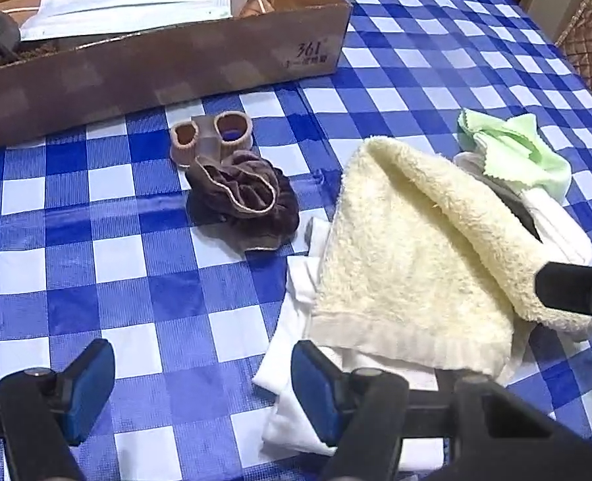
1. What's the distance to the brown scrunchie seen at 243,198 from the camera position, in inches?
It's 10.1 in away.
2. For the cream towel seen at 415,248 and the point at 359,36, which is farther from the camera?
It's the point at 359,36.
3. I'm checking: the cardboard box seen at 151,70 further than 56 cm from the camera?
nope
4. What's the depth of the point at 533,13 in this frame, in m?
I'd estimate 1.936 m.
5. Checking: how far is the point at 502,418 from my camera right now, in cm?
Around 8.7 cm.
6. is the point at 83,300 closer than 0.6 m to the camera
yep
